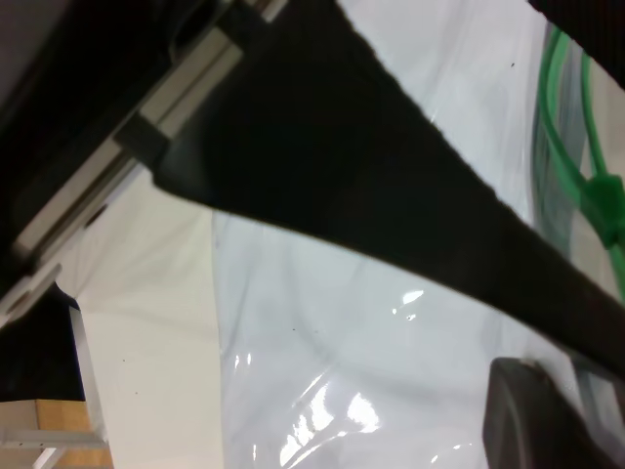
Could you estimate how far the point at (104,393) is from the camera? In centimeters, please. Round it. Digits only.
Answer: 36
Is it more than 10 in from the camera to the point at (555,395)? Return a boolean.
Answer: false
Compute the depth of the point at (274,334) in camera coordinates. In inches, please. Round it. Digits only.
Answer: 11
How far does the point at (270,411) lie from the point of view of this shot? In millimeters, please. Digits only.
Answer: 261
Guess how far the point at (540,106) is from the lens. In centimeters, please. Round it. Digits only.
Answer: 20
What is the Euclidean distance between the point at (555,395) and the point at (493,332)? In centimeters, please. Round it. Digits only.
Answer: 9
